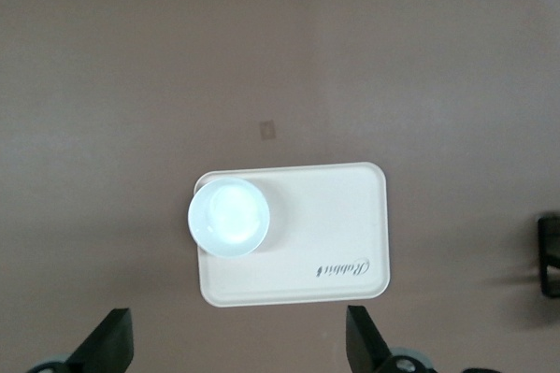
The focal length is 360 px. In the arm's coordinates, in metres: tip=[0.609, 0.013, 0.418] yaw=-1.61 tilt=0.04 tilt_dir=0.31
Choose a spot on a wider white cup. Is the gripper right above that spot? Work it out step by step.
Wider white cup: pixel (228, 210)
Where the gripper would land: (260, 205)
Offset right in the picture: about -0.052 m
Offset up in the picture: about -0.011 m
Picture right, in the arm's axes = (cos(yaw), sin(yaw)) = (cos(-1.61), sin(-1.61)) = (-0.039, -0.999)
Picture up, in the arm's axes = (-sin(yaw), cos(yaw)) = (0.999, -0.039)
Move = offset right * picture right + offset up * picture up = -0.052 * (-0.039, -0.999) + (-0.011) * (0.999, -0.039) = (-0.009, 0.052) m
New position = tip + move = (0.609, 0.013) + (-0.009, 0.052) = (0.600, 0.065) m
Distance to move = sqrt((-0.009)^2 + 0.052^2) = 0.053 m
Lined up (within 0.02 m)? 0.053 >= 0.02, so no
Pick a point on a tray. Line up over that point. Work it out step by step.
Tray: pixel (323, 251)
Where the gripper would land: (260, 205)
Offset right in the picture: about 0.100 m
Offset up in the picture: about -0.083 m
Picture right, in the arm's axes = (cos(yaw), sin(yaw)) = (cos(-1.61), sin(-1.61)) = (-0.039, -0.999)
Picture up, in the arm's axes = (-sin(yaw), cos(yaw)) = (0.999, -0.039)
Move = offset right * picture right + offset up * picture up = 0.100 * (-0.039, -0.999) + (-0.083) * (0.999, -0.039) = (-0.087, -0.097) m
New position = tip + move = (0.609, 0.013) + (-0.087, -0.097) = (0.522, -0.084) m
Distance to move = sqrt((-0.087)^2 + (-0.097)^2) = 0.130 m
Lined up before moving (within 0.02 m)? 0.130 >= 0.02, so no
